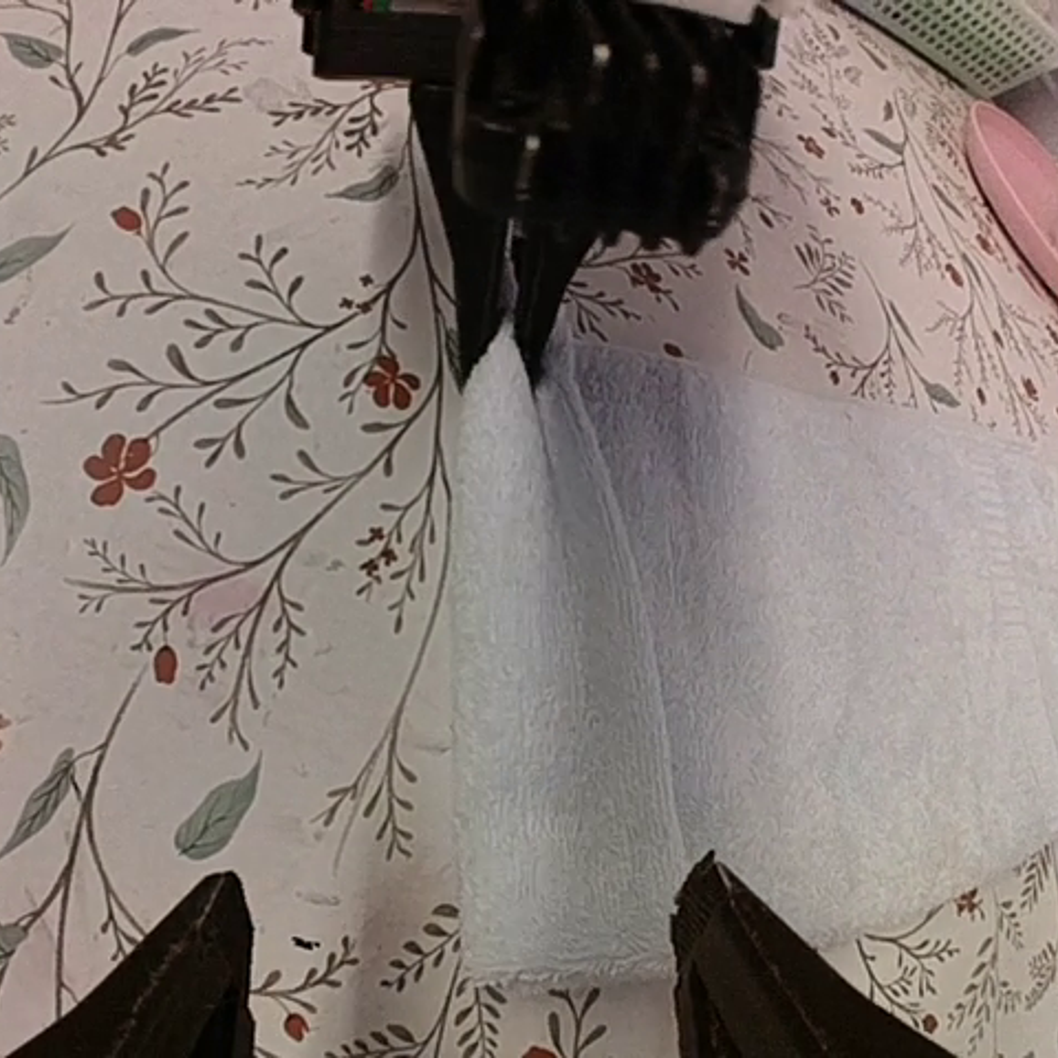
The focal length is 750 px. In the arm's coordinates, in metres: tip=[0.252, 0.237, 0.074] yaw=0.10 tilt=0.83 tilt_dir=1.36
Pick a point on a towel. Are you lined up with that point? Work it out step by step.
Towel: pixel (776, 629)
Spot straight below the gripper: (364, 861)
Gap right in the image ≈ 0.120 m
Gap up in the image ≈ 0.056 m
Image right, in the arm's axes = (cos(yaw), sin(yaw)) = (cos(0.10), sin(0.10)) = (0.995, 0.100)
Image up, in the arm's axes = (-sin(yaw), cos(yaw)) = (-0.100, 0.995)
Move = gap right × image right + gap up × image up = 0.120 × (0.995, 0.100) + 0.056 × (-0.100, 0.995) = (0.114, 0.068) m
New position = tip + move = (0.252, 0.237) + (0.114, 0.068) = (0.366, 0.305) m
Distance to move = √(0.114² + 0.068²) = 0.133 m
Lined up (within 0.02 m)? 0.133 ≥ 0.02, so no
